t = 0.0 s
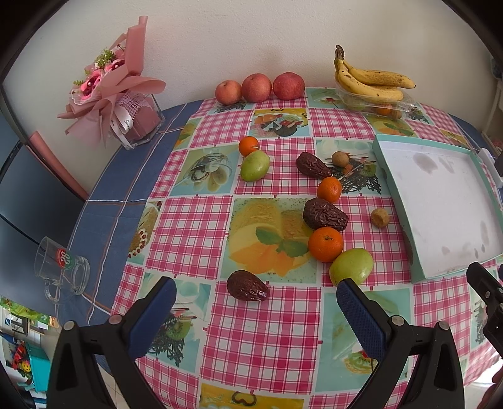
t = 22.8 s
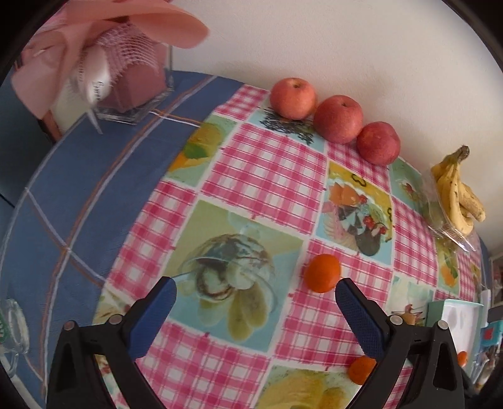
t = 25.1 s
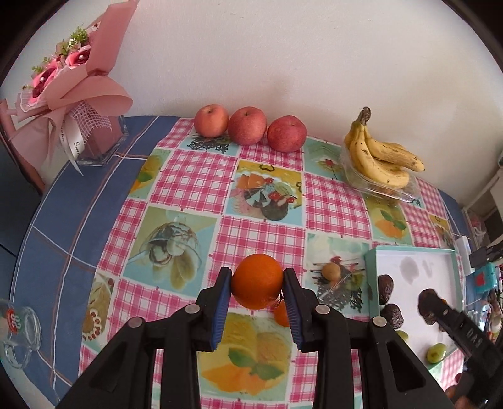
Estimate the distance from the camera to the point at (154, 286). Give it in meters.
0.212 m
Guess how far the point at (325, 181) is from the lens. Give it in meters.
0.338 m
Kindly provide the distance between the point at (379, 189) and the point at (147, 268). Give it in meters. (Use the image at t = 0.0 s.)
0.359 m
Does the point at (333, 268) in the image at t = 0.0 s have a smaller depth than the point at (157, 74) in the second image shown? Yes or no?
Yes
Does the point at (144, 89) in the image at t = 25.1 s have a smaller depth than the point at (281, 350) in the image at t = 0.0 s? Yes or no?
No
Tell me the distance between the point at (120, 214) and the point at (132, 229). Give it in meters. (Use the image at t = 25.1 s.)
0.041 m
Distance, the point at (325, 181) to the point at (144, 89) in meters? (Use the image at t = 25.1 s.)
0.470 m
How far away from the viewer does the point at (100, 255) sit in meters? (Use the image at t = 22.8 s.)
0.147 m
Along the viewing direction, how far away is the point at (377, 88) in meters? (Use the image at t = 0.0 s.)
0.266 m
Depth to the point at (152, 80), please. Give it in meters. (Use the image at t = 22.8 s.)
0.202 m
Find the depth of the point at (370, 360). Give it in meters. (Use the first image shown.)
0.138 m
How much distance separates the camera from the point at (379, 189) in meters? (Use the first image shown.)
0.236 m
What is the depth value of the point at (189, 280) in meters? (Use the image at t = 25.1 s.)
0.224 m
